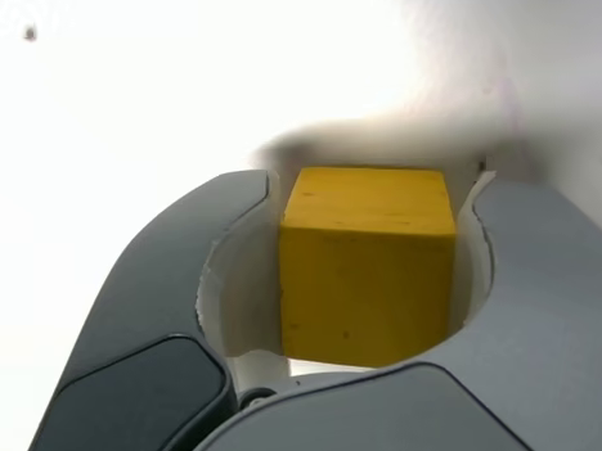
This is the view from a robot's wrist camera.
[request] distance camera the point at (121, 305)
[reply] 3.2 in
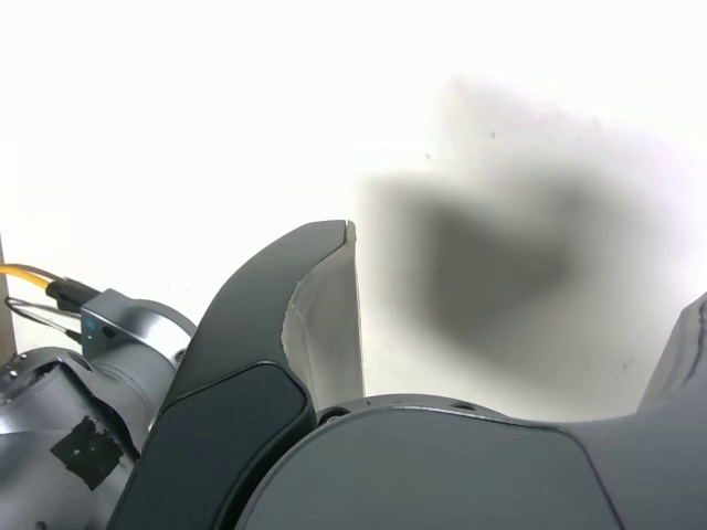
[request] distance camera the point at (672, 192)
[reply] 8.0 in
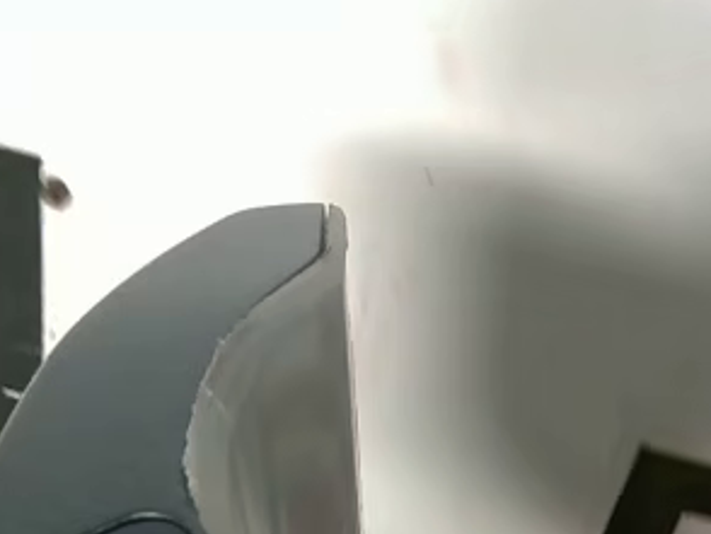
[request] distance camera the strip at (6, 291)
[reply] 10.6 in
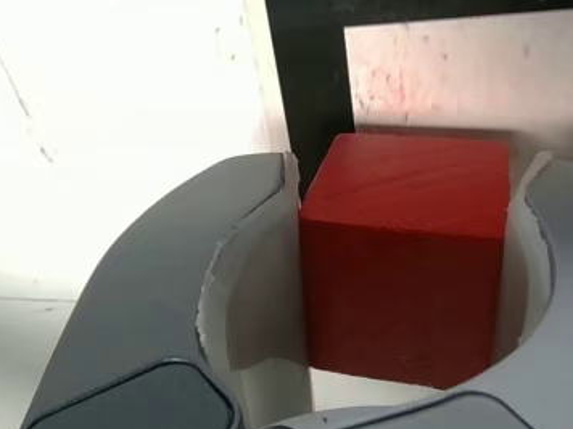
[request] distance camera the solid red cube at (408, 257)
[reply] 4.5 in
